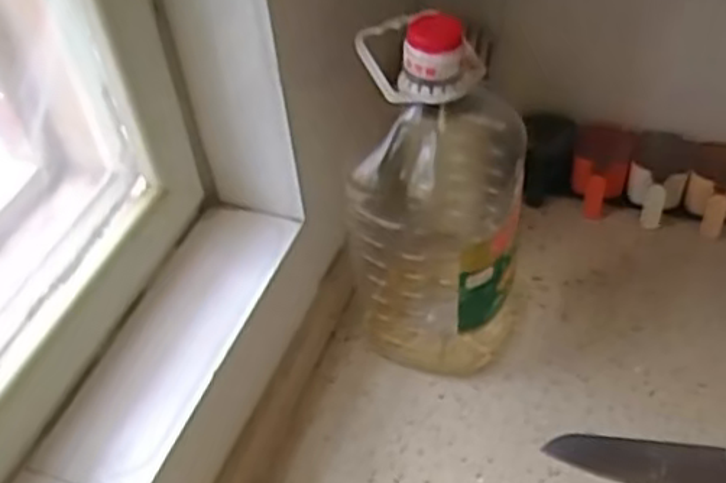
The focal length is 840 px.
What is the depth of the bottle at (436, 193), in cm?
75.8
